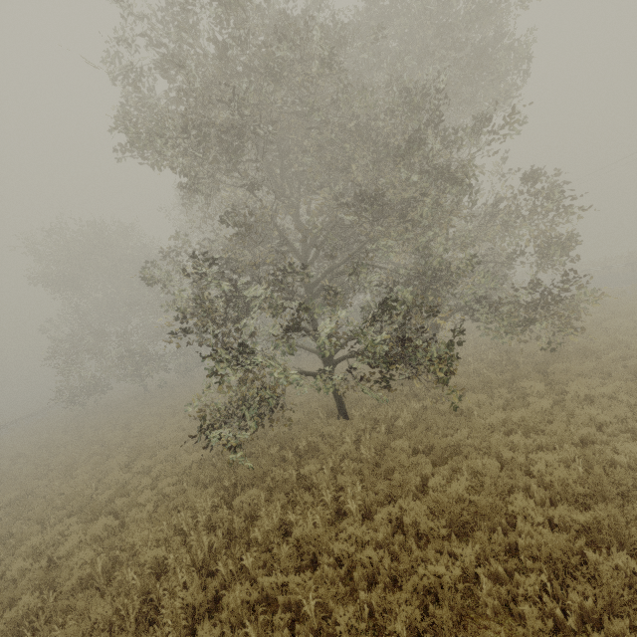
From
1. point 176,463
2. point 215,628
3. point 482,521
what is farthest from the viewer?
point 176,463

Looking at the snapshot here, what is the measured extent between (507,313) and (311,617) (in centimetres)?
1088

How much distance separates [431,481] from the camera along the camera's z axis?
7352mm

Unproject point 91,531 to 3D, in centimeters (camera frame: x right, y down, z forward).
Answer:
(-606, 569, 848)

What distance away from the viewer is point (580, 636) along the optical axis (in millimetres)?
3734

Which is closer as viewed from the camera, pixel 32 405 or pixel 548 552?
pixel 548 552

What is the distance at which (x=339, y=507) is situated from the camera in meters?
7.44

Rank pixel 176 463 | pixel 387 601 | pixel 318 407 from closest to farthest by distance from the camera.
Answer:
pixel 387 601
pixel 176 463
pixel 318 407

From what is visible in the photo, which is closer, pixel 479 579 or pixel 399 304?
pixel 479 579

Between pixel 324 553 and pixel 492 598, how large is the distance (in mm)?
2932

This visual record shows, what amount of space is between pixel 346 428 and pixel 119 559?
6.87 meters

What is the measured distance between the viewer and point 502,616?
454 centimetres

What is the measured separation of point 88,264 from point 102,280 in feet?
21.7

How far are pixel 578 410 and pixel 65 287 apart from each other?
3317 centimetres

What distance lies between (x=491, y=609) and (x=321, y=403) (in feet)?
32.6

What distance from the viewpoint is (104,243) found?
1109 inches

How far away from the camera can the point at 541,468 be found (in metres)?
6.75

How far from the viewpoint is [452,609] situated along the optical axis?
15.6 ft

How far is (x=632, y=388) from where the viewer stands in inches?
337

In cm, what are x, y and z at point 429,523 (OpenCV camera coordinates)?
(204, 375, 584)

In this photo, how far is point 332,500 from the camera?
750 centimetres
